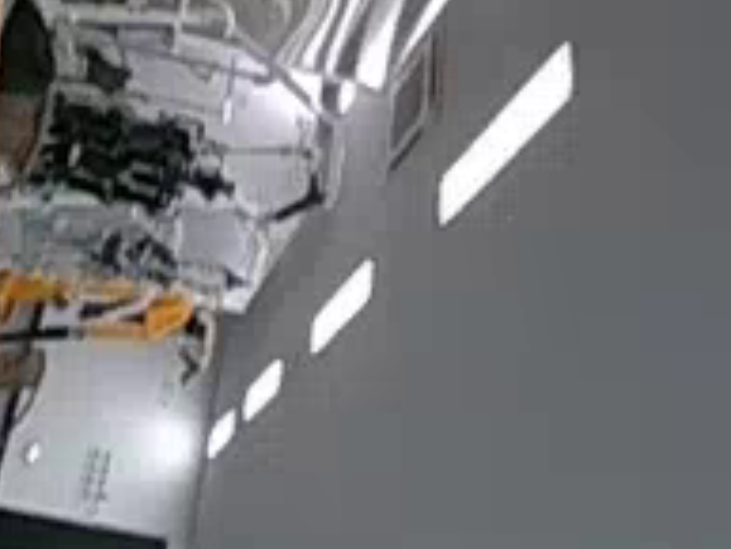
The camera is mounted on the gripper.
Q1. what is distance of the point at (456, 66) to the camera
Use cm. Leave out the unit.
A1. 522

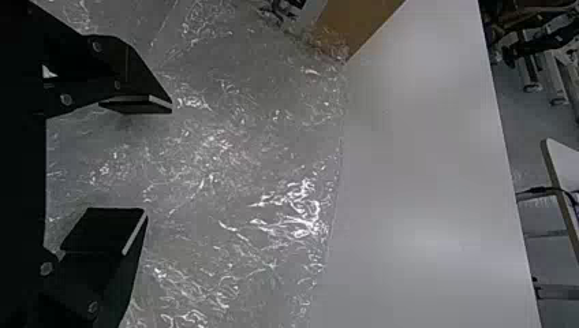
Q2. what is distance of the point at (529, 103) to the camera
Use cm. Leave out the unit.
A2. 269

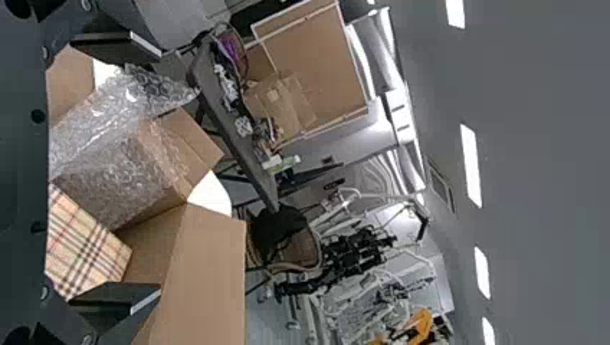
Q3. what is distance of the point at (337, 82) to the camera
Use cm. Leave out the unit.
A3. 371

